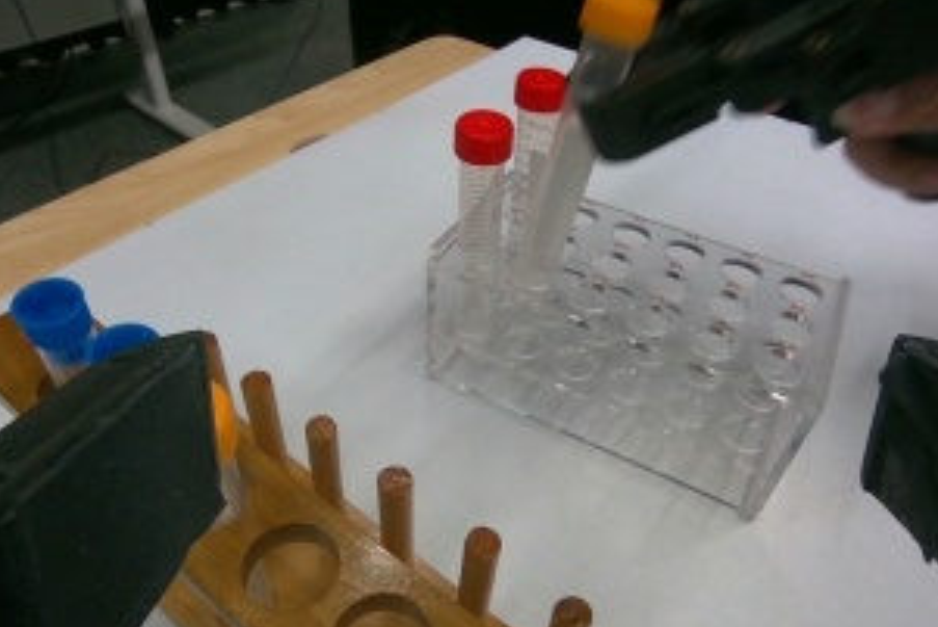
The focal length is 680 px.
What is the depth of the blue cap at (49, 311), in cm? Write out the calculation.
Actual span ~ 1.8 cm
Edges: (39, 281), (62, 349)
Apparent span = sqrt((62 - 39)**2 + (349 - 281)**2) = 72 px
Depth = focal length * actual span / apparent span = 680 * 1.8 / 72 = 17.0 cm
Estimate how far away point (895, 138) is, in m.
0.214
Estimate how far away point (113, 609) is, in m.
0.068
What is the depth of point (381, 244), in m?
0.391
